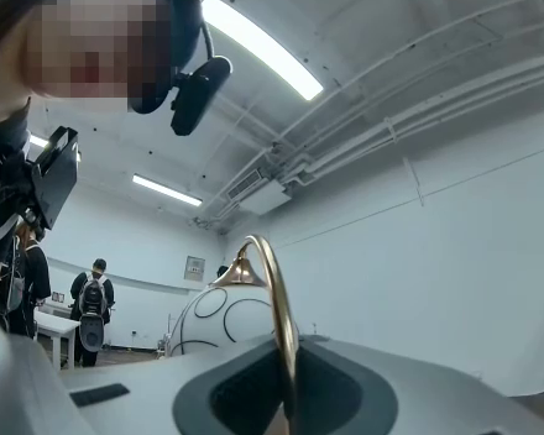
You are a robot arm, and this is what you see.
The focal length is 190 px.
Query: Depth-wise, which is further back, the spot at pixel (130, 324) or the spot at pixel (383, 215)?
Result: I think the spot at pixel (130, 324).
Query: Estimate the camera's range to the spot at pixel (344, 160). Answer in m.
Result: The depth is 2.06 metres.
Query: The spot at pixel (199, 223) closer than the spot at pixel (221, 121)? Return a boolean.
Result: false
